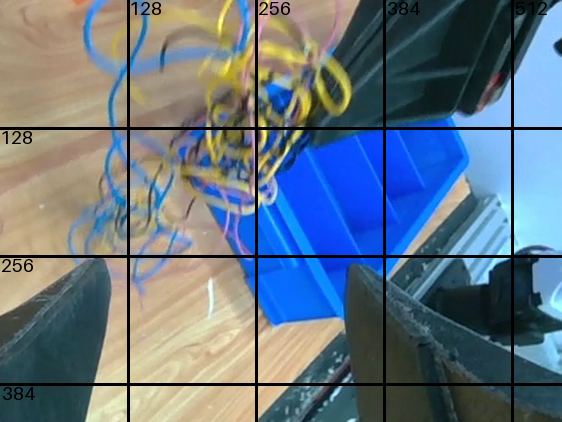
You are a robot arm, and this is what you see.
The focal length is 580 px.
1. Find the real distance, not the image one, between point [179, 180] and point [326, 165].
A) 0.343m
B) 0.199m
B
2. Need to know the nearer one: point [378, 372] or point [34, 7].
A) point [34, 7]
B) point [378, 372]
B
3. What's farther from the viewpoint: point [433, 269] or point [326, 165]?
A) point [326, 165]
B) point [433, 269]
B
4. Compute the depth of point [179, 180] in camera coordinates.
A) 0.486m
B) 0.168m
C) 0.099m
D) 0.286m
A
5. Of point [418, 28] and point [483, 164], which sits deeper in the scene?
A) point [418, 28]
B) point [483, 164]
B
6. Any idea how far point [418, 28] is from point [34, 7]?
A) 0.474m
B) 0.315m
B
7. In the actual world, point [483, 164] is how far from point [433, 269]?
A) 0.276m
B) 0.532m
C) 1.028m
A
